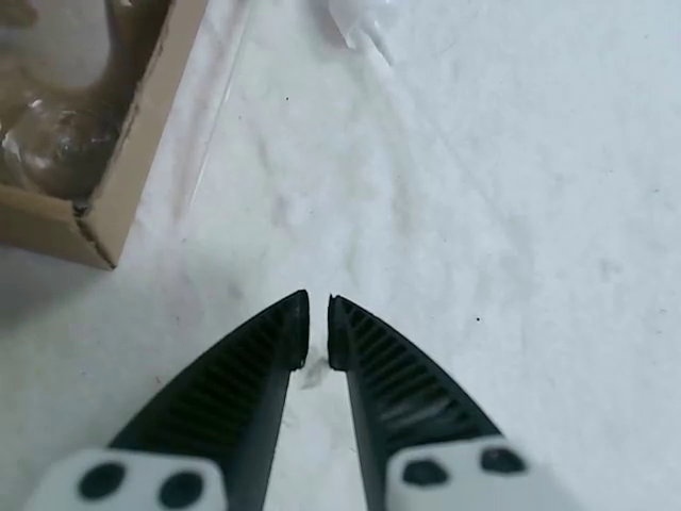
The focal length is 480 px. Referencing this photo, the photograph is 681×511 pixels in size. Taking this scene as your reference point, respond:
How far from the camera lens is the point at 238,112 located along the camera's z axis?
0.209 metres

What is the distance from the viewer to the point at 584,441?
21.5cm

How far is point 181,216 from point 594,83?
9.50 inches

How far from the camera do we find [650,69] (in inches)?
11.72

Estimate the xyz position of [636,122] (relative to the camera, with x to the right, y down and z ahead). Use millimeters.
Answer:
(167, -77, 281)

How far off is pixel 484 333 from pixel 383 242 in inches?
2.40

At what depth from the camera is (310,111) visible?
0.719ft

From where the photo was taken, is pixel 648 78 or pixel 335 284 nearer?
pixel 335 284

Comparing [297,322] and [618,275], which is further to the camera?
[618,275]

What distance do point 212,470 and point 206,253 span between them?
124 mm

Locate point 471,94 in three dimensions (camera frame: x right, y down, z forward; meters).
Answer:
(0.063, -0.084, 0.250)

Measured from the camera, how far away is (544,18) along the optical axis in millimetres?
281

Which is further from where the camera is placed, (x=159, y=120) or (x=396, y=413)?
(x=159, y=120)

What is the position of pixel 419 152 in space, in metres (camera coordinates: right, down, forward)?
(0.033, -0.050, 0.230)

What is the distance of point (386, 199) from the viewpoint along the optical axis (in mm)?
218

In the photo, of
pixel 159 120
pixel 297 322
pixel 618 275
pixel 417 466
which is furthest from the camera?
pixel 618 275

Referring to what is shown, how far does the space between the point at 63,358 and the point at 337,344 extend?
104 millimetres

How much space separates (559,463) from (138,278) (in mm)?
189

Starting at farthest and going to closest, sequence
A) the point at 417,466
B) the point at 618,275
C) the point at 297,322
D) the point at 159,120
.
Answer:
the point at 618,275 > the point at 159,120 > the point at 297,322 > the point at 417,466

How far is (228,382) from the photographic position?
10.2 centimetres

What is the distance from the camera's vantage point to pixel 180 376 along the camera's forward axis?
0.341 feet

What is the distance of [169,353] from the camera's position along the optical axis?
176mm

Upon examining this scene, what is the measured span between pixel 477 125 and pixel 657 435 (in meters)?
0.173
